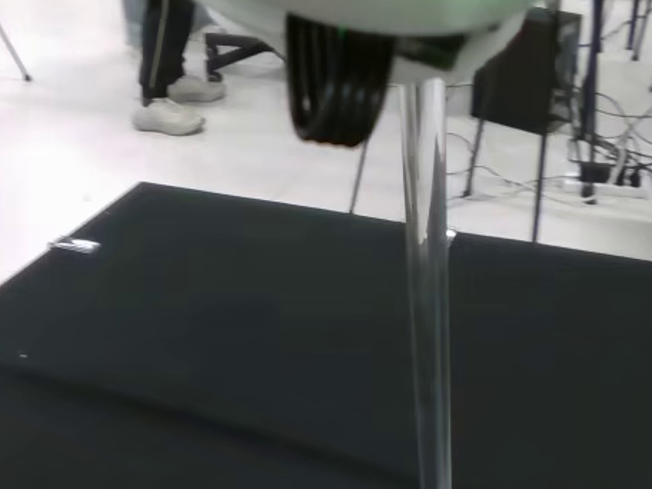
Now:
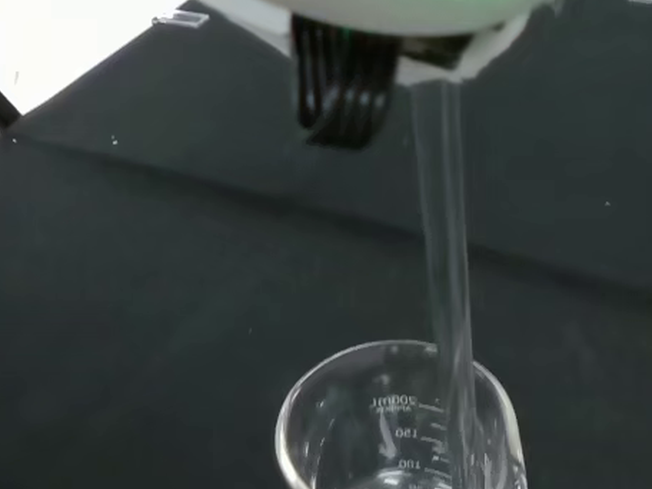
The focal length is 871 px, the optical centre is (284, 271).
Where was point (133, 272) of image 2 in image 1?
[47, 472]
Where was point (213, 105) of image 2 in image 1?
[107, 324]
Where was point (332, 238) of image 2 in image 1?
[211, 441]
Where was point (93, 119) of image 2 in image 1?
[2, 335]
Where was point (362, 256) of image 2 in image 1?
[236, 456]
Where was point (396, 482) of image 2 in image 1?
out of view
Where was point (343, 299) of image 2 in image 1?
out of view
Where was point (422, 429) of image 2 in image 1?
out of view
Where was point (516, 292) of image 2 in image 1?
[352, 485]
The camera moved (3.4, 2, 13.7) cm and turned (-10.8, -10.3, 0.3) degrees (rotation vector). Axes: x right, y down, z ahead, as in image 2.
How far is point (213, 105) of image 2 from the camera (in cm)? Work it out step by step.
Same point in image 1: (107, 324)
Lens distortion: small
Corrected for the turn = (107, 324) rotated by (10.8, 10.3, -0.3) degrees = (266, 160)
Shift in y = 160 − 105 = 55 px
Pixels from centre = 160 − 271 = -111 px
Depth = (focal length × move down − pixels from centre × move ahead) / shift = (871 × 2 − (-111) × 13.7) / 55 = (1742 − (-1520.7)) / 55 = 3262.7 / 55 = 59.3 cm
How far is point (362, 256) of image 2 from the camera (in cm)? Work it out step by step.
Same point in image 1: (236, 456)
Lens distortion: small
Corrected for the turn = (236, 456) rotated by (10.8, 10.3, -0.3) degrees = (394, 289)
Shift in y = 289 − 256 = 33 px
Pixels from centre = 289 − 271 = 18 px
Depth = (focal length × move down − pixels from centre × move ahead) / shift = (871 × 2 − 18 × 13.7) / 33 = (1742 − 246.6) / 33 = 1495.4 / 33 = 45.3 cm
